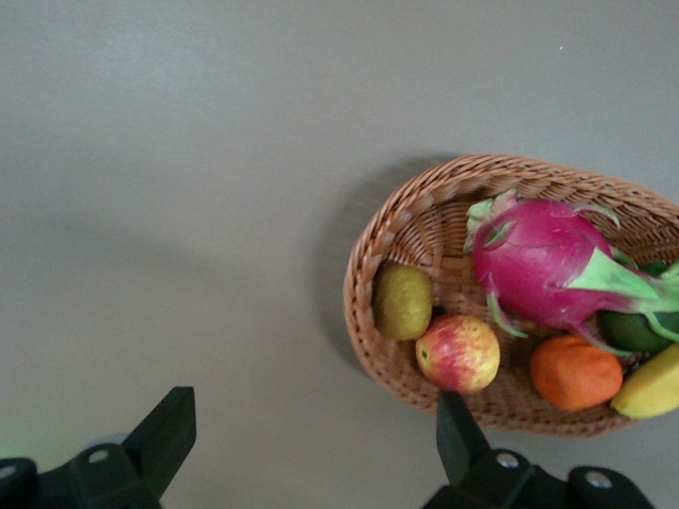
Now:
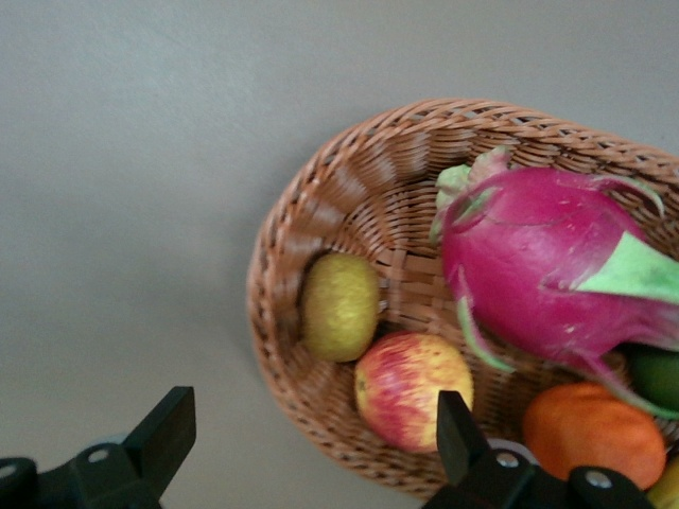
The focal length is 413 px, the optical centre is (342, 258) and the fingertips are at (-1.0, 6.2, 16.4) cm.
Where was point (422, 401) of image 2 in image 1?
[469, 361]
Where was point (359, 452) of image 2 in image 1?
[424, 397]
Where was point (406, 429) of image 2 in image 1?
[460, 381]
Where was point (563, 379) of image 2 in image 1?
[556, 332]
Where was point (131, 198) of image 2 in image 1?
[231, 233]
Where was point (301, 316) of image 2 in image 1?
[377, 311]
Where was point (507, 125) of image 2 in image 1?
[515, 171]
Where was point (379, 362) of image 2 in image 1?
[437, 339]
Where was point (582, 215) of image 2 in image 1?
[569, 238]
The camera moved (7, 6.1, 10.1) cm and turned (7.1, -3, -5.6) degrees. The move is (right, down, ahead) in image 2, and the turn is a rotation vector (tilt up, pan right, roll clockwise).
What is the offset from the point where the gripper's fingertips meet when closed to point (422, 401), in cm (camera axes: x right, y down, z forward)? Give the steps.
Same point in image 1: (469, 361)
Lens distortion: small
Without the rotation = (469, 361) rotated by (-7.1, 3, 5.6) degrees = (485, 434)
Shift in x = 485 - 422 = 63 px
Pixels from centre = 485 - 342 = 143 px
Depth = (focal length * move right - pixels from centre * move ahead) / shift = (413 * 7 - 143 * 10.1) / 63 = (2891 - 1444.3) / 63 = 1446.7 / 63 = 23.0 cm
Right of the camera = (x - centre x) * depth / focal length = (422 - 342) * 23.0 / 413 = 4.5 cm
Down from the camera = (y - centre y) * depth / focal length = (401 - 258) * 23.0 / 413 = 8.0 cm
Offset = (right, down, depth) - fingertips = (4.5, 8.0, 23.0) - (-1.0, 6.2, 16.4) = (5.5, 1.8, 6.6) cm
Would closing now pinch that exact spot? no
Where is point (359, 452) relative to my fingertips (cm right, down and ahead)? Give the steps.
Same point in image 1: (424, 397)
Lens distortion: small
Without the rotation = (424, 397) rotated by (-7.1, 3, 5.6) degrees = (434, 468)
Shift in x = 434 - 359 = 75 px
Pixels from centre = 434 - 342 = 92 px
Depth = (focal length * move right - pixels from centre * move ahead) / shift = (413 * 7 - 92 * 10.1) / 75 = (2891 - 929.2) / 75 = 1961.8 / 75 = 26.2 cm
Right of the camera = (x - centre x) * depth / focal length = (359 - 342) * 26.2 / 413 = 1.1 cm
Down from the camera = (y - centre y) * depth / focal length = (452 - 258) * 26.2 / 413 = 12.3 cm
Offset = (right, down, depth) - fingertips = (1.1, 12.3, 26.2) - (-1.0, 6.2, 16.4) = (2.1, 6.1, 9.8) cm
Would closing now pinch that exact spot? no
